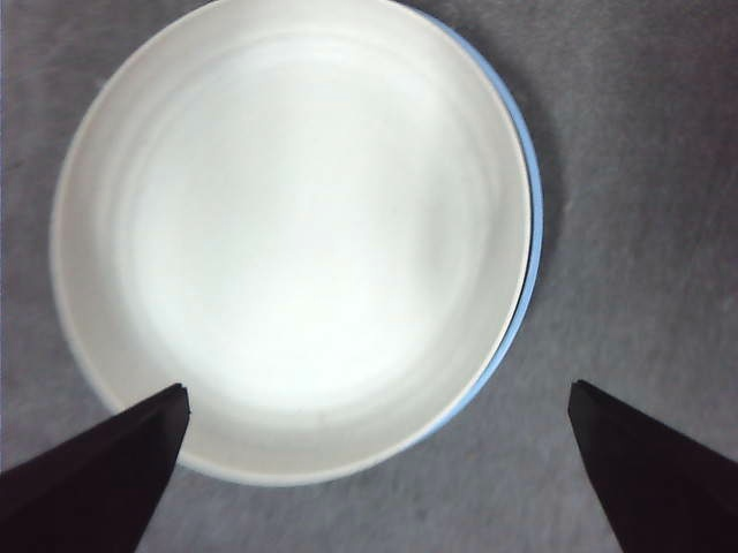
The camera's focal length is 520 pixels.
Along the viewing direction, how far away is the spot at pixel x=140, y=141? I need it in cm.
24.8 centimetres
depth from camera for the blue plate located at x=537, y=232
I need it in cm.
20.1 centimetres
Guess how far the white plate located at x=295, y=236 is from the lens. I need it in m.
0.248 metres
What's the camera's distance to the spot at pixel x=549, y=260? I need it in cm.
22.2 centimetres
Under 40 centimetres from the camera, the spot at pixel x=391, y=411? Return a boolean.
true
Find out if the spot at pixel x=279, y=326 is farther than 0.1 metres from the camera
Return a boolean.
true
